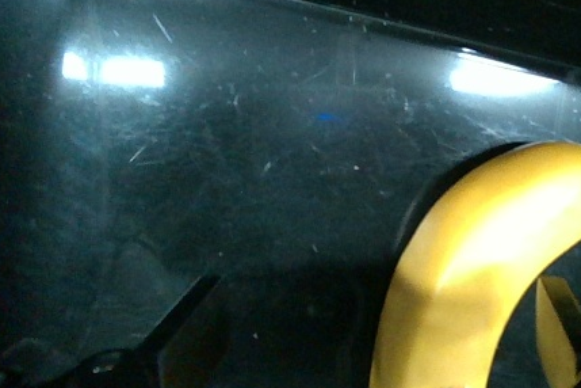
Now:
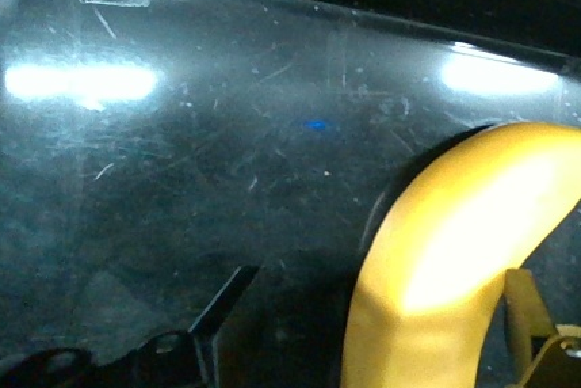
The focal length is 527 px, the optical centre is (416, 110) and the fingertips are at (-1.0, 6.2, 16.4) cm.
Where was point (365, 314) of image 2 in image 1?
[401, 304]
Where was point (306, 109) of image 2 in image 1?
[339, 109]
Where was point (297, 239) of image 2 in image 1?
[328, 226]
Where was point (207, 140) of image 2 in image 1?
[251, 135]
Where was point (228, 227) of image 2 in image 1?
[267, 213]
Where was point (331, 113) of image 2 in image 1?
[362, 114]
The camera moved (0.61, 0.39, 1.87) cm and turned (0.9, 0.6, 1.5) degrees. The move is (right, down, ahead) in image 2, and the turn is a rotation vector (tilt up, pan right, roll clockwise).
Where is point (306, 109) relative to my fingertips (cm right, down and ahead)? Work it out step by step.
In image 1: (339, 109)
Lens distortion: small
With the camera's turn undone = (339, 109) rotated by (-0.9, -0.6, -1.5) degrees = (333, 119)
Parallax in x = 333 - 306 = 27 px
Pixels from centre = 333 - 416 = -83 px
Depth = (focal length * move right - pixels from centre * move ahead) / parallax = (527 * 0.61 - (-83) * 1.87) / 27 = (321.47 - (-155.21)) / 27 = 476.68 / 27 = 17.7 cm
Right of the camera = (x - centre x) * depth / focal length = (306 - 416) * 17.7 / 527 = -3.7 cm
Down from the camera = (y - centre y) * depth / focal length = (109 - 110) * 17.7 / 527 = 0.0 cm
From the fingertips = (right, down, depth) - fingertips = (-3.7, 0.0, 17.7) - (-1.0, 6.2, 16.4) = (-2.7, -6.2, 1.3) cm
Would closing now pinch that exact spot? no
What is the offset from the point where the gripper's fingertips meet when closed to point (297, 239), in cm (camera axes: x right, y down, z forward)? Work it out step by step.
In image 1: (328, 226)
Lens distortion: small
With the camera's turn undone = (328, 226) rotated by (-0.9, -0.6, -1.5) degrees = (325, 237)
Parallax in x = 325 - 297 = 28 px
Pixels from centre = 325 - 416 = -91 px
Depth = (focal length * move right - pixels from centre * move ahead) / parallax = (527 * 0.61 - (-91) * 1.87) / 28 = (321.47 - (-170.17)) / 28 = 491.64 / 28 = 17.6 cm
Right of the camera = (x - centre x) * depth / focal length = (297 - 416) * 17.6 / 527 = -4.0 cm
Down from the camera = (y - centre y) * depth / focal length = (239 - 110) * 17.6 / 527 = 4.3 cm
From the fingertips = (right, down, depth) - fingertips = (-4.0, 4.3, 17.6) - (-1.0, 6.2, 16.4) = (-3.0, -1.9, 1.2) cm
Would closing now pinch that exact spot? no
